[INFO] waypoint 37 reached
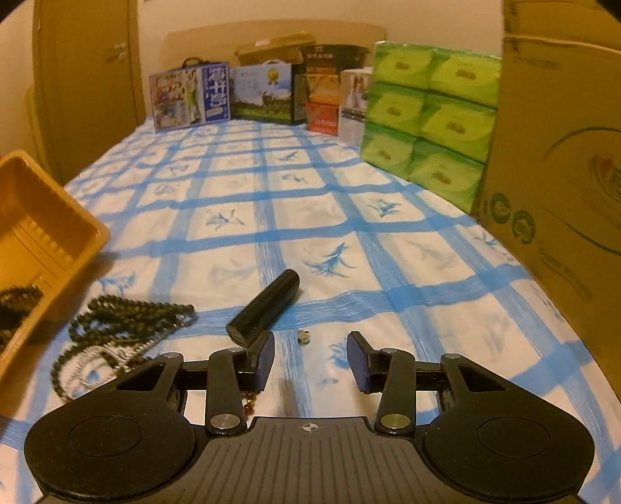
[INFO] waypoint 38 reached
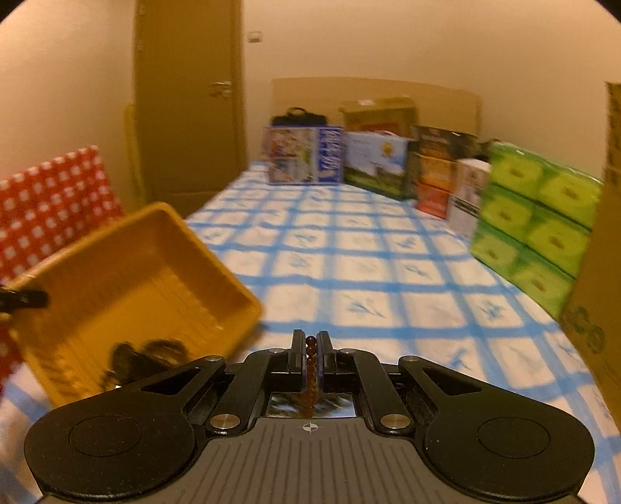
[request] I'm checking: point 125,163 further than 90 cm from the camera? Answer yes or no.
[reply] yes
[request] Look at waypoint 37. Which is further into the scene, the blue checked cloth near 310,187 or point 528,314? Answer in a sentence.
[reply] I think the blue checked cloth near 310,187.
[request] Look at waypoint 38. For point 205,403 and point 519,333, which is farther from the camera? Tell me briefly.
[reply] Probably point 519,333.
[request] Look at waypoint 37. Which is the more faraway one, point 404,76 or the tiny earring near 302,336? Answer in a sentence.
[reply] Point 404,76 is deeper.
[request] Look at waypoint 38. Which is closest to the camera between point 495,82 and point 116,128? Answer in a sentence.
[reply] Point 495,82 is in front.
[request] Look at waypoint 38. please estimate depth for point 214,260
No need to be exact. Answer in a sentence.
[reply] The camera is 37 cm from point 214,260.
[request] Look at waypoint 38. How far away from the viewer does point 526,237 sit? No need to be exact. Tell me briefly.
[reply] About 42 cm from the camera.
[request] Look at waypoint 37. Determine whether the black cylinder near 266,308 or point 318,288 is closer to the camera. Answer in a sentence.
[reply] The black cylinder near 266,308 is closest.
